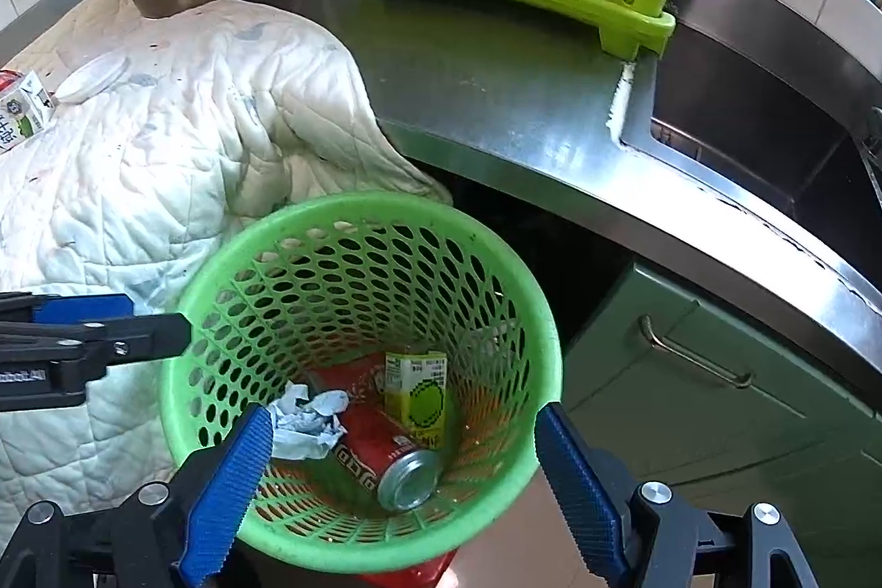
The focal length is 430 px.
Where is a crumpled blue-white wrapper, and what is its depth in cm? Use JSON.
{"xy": [305, 423], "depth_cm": 34.8}
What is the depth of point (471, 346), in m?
0.391
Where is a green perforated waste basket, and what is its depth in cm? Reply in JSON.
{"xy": [513, 284], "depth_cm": 29.5}
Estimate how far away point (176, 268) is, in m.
0.314
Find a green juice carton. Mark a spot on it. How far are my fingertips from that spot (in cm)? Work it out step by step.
Where the fingertips would meet: pixel (403, 415), depth ≈ 12.9 cm
Green juice carton: pixel (419, 395), depth ≈ 40.9 cm
Ahead = object depth − fingertip depth = 40.9 − 12.9 = 28.0 cm
Right of the fingertips ≈ 1.8 cm
Down from the fingertips ≈ 5.9 cm
Total distance = √(ahead² + right² + down²) = √(28.0² + 1.8² + 5.9²) = 28.7 cm
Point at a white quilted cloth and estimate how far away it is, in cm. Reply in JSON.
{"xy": [146, 160], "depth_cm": 26.8}
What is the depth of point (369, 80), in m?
0.316
